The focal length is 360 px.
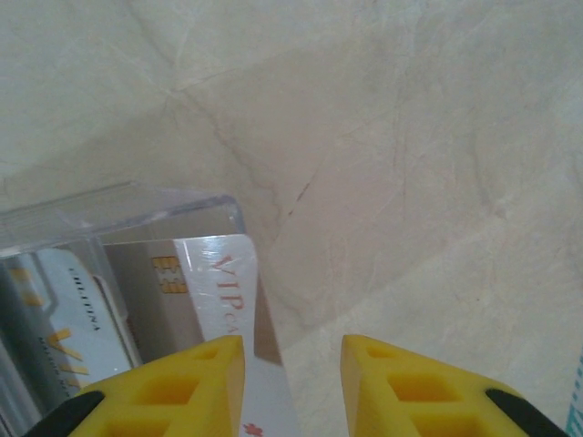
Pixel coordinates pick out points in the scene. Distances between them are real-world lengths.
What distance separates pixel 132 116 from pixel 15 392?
0.094 metres

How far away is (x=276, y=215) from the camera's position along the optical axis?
16.1 cm

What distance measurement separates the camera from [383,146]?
175 millimetres

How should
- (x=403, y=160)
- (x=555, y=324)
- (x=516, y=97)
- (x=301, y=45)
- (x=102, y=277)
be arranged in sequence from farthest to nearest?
(x=555, y=324)
(x=516, y=97)
(x=403, y=160)
(x=301, y=45)
(x=102, y=277)

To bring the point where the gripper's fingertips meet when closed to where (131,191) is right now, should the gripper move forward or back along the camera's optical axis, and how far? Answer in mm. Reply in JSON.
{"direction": "forward", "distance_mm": 43}

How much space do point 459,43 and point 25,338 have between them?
0.219 metres

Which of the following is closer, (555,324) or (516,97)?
(516,97)

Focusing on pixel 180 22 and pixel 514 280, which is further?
pixel 514 280

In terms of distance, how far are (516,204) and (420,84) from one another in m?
0.108

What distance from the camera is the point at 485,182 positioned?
0.207 metres

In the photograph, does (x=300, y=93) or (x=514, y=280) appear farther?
(x=514, y=280)

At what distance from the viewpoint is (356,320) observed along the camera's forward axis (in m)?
0.192

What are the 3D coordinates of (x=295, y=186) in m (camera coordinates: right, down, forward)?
(0.004, -0.015, 0.162)

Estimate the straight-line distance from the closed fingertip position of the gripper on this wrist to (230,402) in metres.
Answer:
0.022

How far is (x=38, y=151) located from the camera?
122 mm

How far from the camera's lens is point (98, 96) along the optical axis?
12.5cm

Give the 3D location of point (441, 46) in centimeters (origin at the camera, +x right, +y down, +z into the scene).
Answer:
(7.6, -8.6, 17.6)

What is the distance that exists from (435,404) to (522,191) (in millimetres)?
210

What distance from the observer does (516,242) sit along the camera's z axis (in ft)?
0.754

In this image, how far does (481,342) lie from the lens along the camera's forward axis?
23.8cm

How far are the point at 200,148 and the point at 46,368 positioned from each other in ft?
0.294

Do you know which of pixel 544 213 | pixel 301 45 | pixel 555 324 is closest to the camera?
pixel 301 45

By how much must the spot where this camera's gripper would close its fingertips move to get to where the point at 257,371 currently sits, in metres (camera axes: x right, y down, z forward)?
(-0.010, 0.008, 0.009)

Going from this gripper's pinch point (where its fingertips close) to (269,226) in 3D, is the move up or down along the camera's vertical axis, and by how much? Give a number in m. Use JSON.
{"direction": "up", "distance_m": 0.032}

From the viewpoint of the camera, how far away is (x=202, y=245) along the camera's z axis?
92 mm

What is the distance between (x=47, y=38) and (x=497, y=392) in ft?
0.512

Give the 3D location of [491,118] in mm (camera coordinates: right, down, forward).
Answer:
(114, -57, 199)
